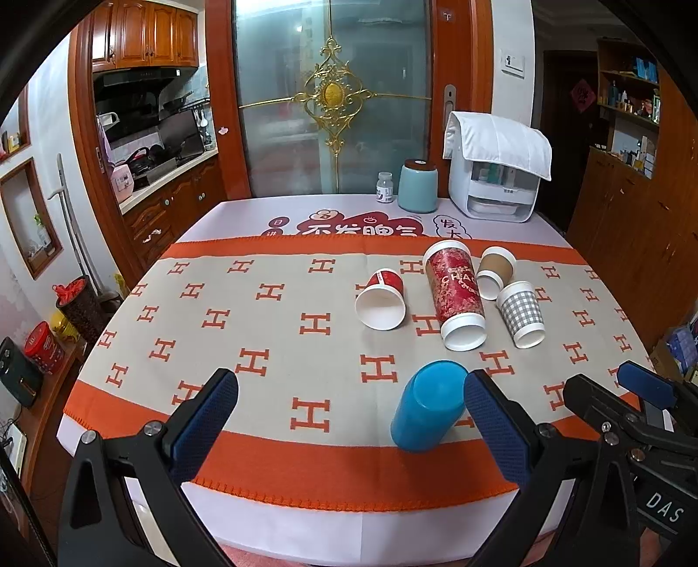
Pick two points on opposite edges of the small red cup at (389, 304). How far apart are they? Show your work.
Physical size ≈ 6.8 cm
Edges: (364, 287), (406, 316)
Apparent size = √((406 - 364)² + (316 - 287)²) = 51 px
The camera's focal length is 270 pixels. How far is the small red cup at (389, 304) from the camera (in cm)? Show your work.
Distance from the camera = focal length × physical size / apparent size = 270 × 6.8 / 51 = 36.0 cm
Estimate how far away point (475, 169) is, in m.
0.559
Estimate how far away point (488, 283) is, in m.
0.392
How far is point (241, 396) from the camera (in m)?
0.294
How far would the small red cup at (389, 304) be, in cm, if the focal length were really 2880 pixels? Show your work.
Distance from the camera = focal length × physical size / apparent size = 2880 × 6.8 / 51 = 384.0 cm
